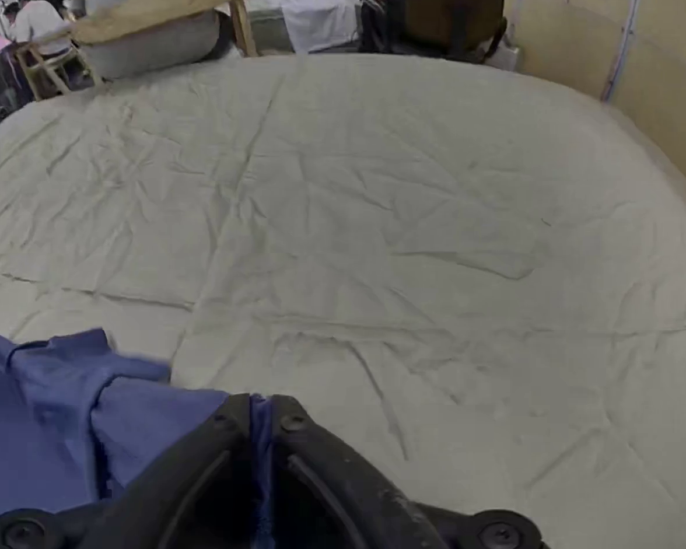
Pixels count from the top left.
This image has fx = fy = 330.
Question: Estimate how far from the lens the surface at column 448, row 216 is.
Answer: 13.8 in

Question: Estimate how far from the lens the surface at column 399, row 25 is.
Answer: 40.2 in

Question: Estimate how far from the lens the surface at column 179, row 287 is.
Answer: 11.0 in

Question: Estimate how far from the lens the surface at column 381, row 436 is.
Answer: 8.5 in

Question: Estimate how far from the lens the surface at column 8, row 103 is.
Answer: 72.6 in

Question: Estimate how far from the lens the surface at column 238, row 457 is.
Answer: 2.9 in

